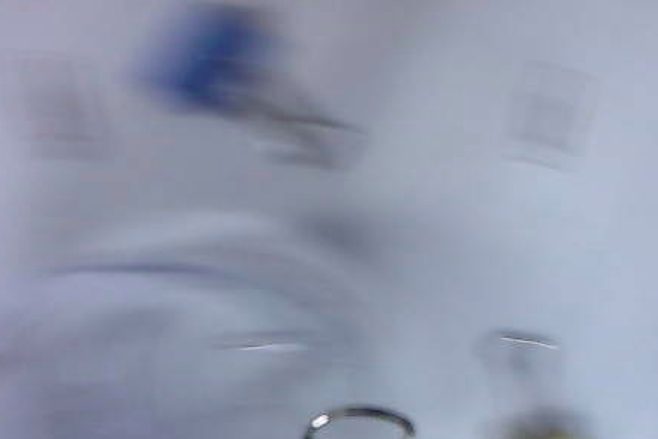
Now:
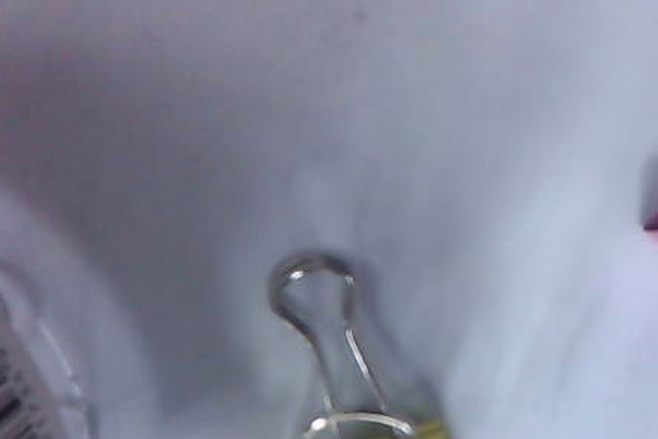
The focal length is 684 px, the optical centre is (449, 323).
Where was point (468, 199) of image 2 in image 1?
[592, 307]
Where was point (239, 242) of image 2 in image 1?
[470, 318]
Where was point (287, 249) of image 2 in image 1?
[494, 325]
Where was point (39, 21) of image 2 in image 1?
[395, 200]
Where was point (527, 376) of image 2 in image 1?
[613, 409]
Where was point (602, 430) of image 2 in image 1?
out of view
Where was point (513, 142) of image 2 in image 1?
[619, 279]
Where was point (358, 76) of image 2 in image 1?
[545, 240]
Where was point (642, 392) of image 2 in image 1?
out of view
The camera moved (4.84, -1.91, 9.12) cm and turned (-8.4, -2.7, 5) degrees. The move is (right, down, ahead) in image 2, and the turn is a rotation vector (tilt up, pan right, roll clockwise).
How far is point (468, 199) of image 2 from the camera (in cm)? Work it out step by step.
Same point in image 1: (592, 307)
Lens distortion: small
With the camera's turn undone = (592, 307) rotated by (8.4, 2.7, -5) degrees = (622, 191)
Shift in x = 622 - 468 = 154 px
Pixels from centre = 622 - 449 = 173 px
Depth = (focal length × move right - pixels from centre × move ahead) / shift = (684 × 4.84 - 173 × 9.12) / 154 = (3310.56 - 1577.76) / 154 = 1732.8 / 154 = 11.3 cm
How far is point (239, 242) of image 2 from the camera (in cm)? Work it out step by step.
Same point in image 1: (470, 318)
Lens distortion: small
With the camera's turn undone = (470, 318) rotated by (8.4, 2.7, -5) degrees = (498, 214)
Shift in x = 498 - 239 = 259 px
Pixels from centre = 498 - 449 = 49 px
Depth = (focal length × move right - pixels from centre × move ahead) / shift = (684 × 4.84 - 49 × 9.12) / 259 = (3310.56 - 446.88) / 259 = 2863.68 / 259 = 11.1 cm
